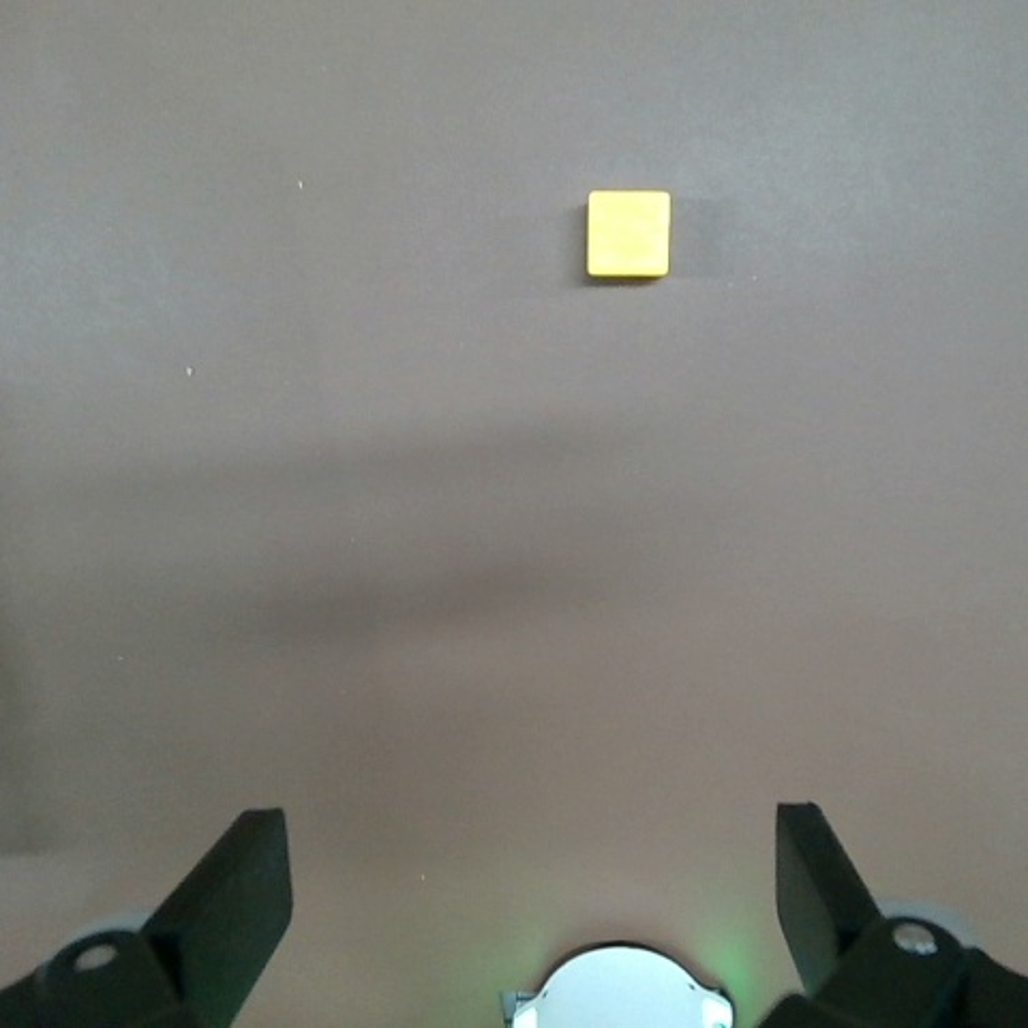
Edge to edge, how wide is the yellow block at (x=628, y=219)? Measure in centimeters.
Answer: 5.0
